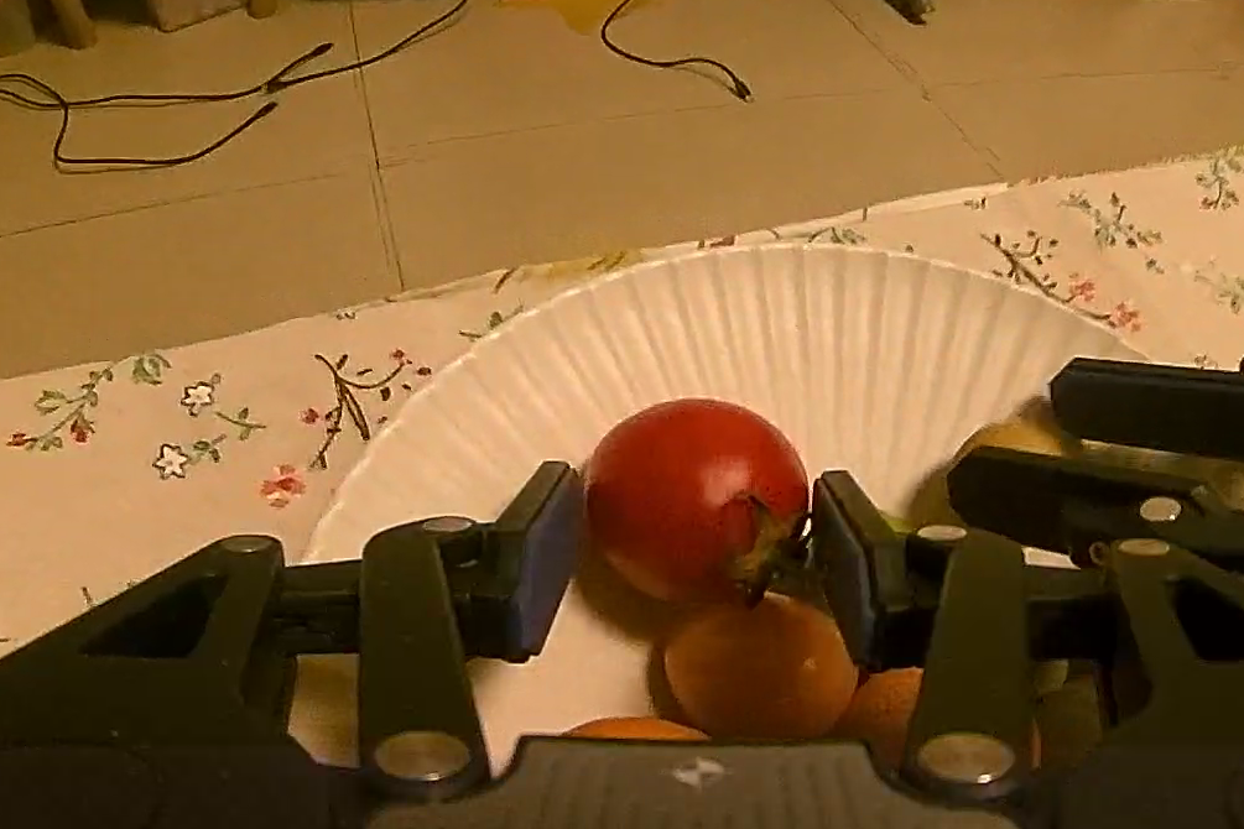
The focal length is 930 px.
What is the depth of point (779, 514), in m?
0.15
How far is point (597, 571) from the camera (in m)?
0.17
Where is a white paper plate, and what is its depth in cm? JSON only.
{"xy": [879, 359], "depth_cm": 20.7}
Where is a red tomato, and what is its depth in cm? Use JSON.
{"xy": [693, 488], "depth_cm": 14.5}
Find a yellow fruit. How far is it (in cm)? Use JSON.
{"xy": [761, 672], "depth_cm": 15.1}
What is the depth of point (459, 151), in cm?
83.0
